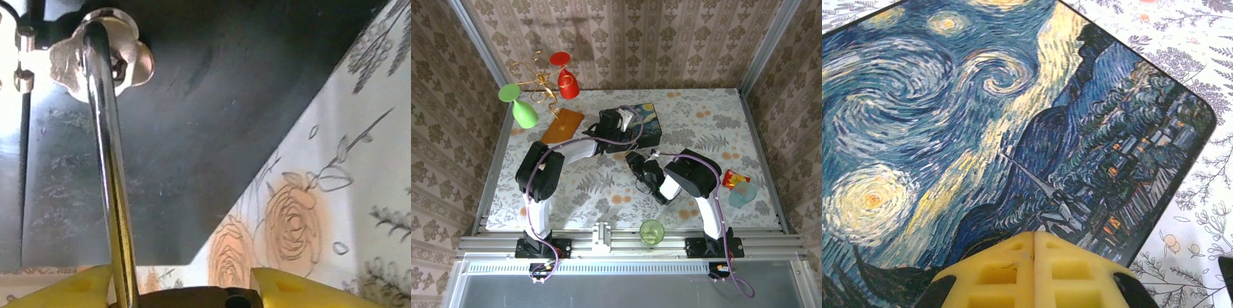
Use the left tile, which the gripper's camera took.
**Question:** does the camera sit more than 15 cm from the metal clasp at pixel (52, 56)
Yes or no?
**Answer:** no

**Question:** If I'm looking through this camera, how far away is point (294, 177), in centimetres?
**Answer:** Point (294, 177) sits about 11.5 cm away.

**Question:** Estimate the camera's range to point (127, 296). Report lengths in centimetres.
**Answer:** 7.9 cm, roughly.

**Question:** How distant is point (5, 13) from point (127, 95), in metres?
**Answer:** ~0.033 m

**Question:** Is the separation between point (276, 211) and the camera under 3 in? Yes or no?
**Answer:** no

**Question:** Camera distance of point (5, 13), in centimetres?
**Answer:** Approximately 7.2 cm.

